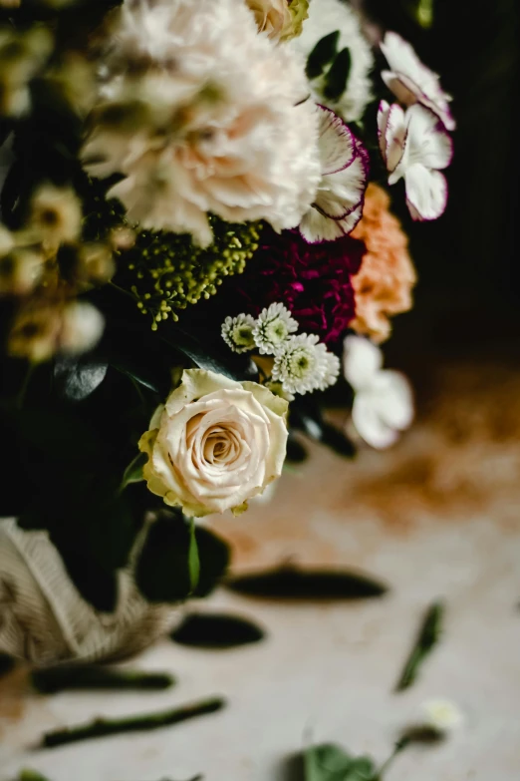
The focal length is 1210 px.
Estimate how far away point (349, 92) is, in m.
0.480
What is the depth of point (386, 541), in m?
0.724
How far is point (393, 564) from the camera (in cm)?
70.1
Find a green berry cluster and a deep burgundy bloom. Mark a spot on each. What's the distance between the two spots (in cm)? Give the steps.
Green berry cluster: pixel (184, 266), depth ≈ 42.4 cm
Deep burgundy bloom: pixel (302, 280), depth ≈ 45.3 cm
Difference in the image plane ≈ 4.2 cm
Depth difference = 45.3 − 42.4 = 2.9 cm
Total distance = √(difference in the image plane² + depth difference²) = √(4.2² + 2.9²) = 5.1 cm
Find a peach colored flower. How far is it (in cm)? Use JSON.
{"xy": [381, 267], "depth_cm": 49.9}
